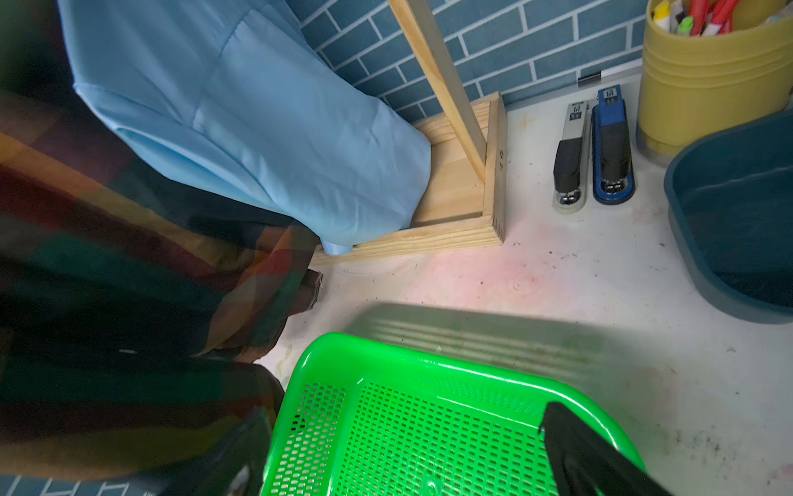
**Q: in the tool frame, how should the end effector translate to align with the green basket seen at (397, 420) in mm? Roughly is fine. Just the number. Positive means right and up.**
[-5, -262]

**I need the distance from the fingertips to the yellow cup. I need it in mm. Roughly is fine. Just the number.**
346

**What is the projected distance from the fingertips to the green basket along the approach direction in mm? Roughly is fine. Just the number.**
181

